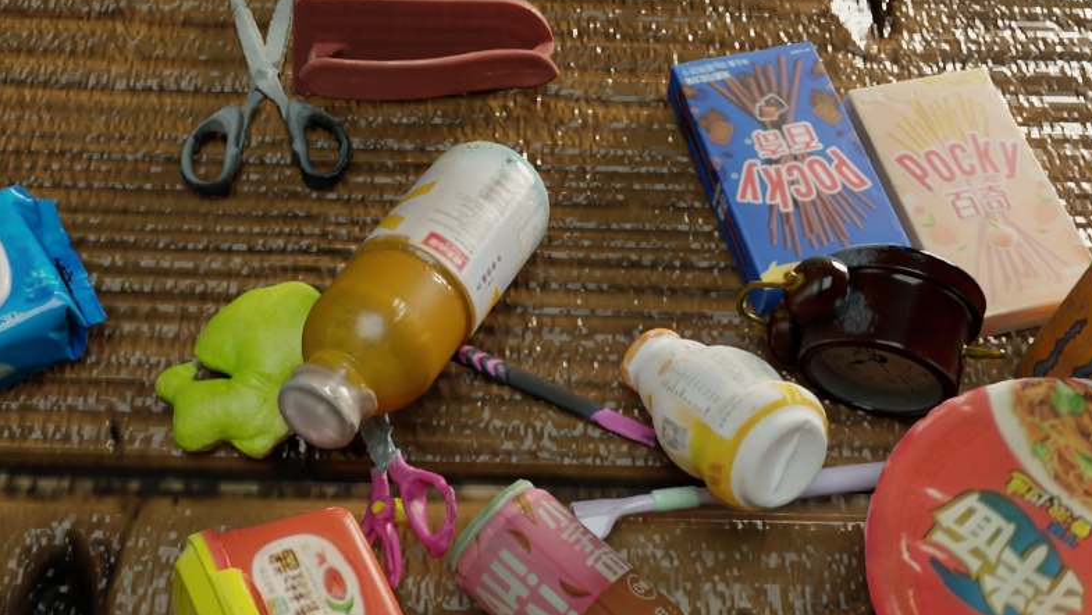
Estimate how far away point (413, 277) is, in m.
0.57
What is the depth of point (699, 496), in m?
0.59
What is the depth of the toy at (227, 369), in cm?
62.7
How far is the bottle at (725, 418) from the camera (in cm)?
59.0
